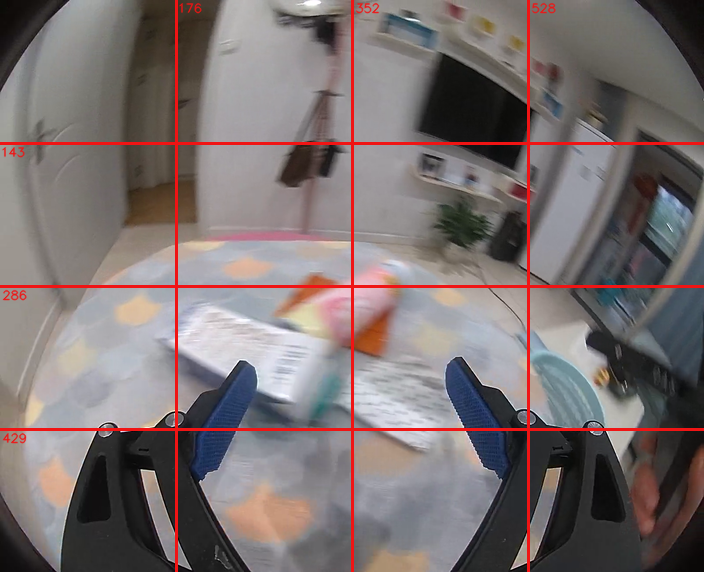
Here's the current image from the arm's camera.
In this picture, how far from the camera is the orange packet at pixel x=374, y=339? 0.272 m.
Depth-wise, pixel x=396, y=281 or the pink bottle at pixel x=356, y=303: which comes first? The pink bottle at pixel x=356, y=303.
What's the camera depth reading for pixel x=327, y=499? 0.149 m.
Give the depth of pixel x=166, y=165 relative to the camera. 2.319 m.
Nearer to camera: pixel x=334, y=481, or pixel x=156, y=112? Pixel x=334, y=481.
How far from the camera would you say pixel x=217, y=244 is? 0.345 m.
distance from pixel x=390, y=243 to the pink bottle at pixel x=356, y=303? 1.951 m.
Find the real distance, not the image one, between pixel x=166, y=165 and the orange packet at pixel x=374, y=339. 3.320 m.
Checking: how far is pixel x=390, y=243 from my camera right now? 2.126 m.
